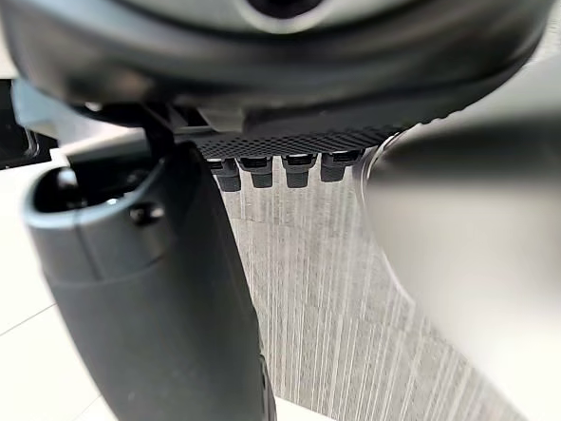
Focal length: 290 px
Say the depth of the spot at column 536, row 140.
0.095 meters
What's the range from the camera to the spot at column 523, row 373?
0.082 meters
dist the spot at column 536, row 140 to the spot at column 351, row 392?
0.987 meters
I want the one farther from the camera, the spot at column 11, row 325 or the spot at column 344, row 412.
the spot at column 344, row 412
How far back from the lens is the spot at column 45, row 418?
0.787 meters
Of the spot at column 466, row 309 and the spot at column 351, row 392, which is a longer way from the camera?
the spot at column 351, row 392
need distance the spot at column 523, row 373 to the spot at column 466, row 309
0.022 meters
